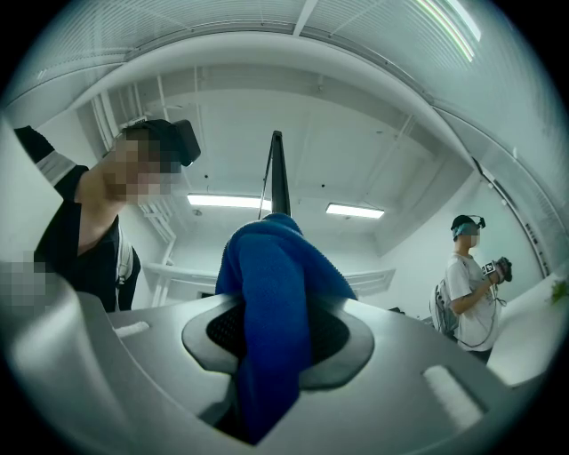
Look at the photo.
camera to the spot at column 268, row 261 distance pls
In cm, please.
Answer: 7.8
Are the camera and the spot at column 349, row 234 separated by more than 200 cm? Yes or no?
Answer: yes
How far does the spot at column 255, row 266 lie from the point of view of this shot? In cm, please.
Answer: 7.8
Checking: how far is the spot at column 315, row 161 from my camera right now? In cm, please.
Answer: 184.0
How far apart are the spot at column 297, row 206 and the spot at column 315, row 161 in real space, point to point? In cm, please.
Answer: 90.7
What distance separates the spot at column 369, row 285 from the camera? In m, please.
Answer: 2.569
